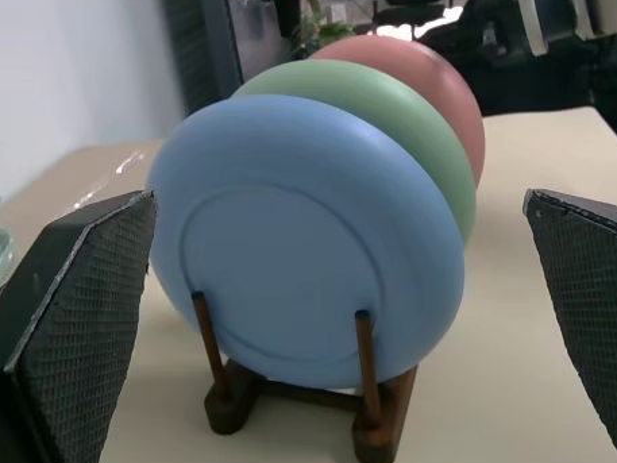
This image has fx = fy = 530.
Input: When the blue plate at <299, 216> is moved to the green plate at <355, 88>, is the motion up or down in the image?
Output: up
Input: Is the blue plate at <299, 216> skinnier than 40 cm?
Output: yes
